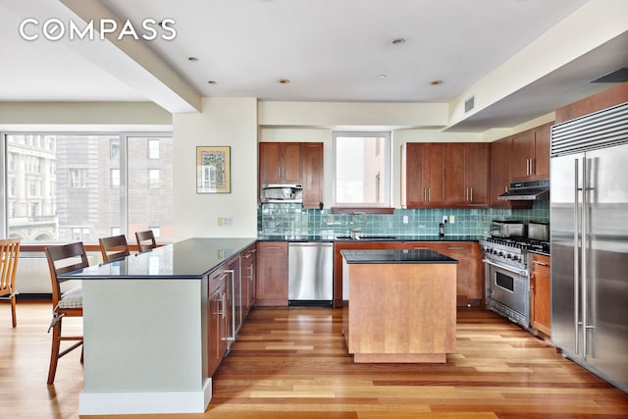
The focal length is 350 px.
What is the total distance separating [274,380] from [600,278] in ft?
8.23

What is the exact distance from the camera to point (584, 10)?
96.4 inches

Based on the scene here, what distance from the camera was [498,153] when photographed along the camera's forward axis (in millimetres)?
4734

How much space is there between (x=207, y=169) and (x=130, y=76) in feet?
5.30

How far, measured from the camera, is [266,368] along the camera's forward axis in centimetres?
288

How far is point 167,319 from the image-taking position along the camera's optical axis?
226 cm

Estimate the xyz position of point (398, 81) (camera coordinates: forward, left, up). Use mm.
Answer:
(4043, -970, 1457)

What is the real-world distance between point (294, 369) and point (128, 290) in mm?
1424

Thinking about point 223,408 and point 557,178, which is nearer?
point 223,408

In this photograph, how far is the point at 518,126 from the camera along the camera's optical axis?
4.75m

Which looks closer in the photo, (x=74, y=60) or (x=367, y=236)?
(x=74, y=60)

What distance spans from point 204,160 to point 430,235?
3.40m

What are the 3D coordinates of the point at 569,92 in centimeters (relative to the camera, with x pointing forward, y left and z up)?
(333, -241, 110)

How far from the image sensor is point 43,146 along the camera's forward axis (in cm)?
531

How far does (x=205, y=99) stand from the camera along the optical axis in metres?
4.64

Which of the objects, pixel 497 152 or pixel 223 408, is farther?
pixel 497 152

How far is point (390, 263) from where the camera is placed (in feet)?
9.55

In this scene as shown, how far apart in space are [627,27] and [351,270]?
2.37m

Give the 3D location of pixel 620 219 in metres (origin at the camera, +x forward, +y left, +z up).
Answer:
(2.38, -2.07, -0.07)

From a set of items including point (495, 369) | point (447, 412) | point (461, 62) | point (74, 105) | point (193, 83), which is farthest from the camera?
point (74, 105)

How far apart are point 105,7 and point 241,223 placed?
280 centimetres

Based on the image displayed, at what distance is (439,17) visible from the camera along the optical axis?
264 cm

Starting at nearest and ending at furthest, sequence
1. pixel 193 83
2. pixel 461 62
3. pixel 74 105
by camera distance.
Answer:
pixel 461 62 < pixel 193 83 < pixel 74 105
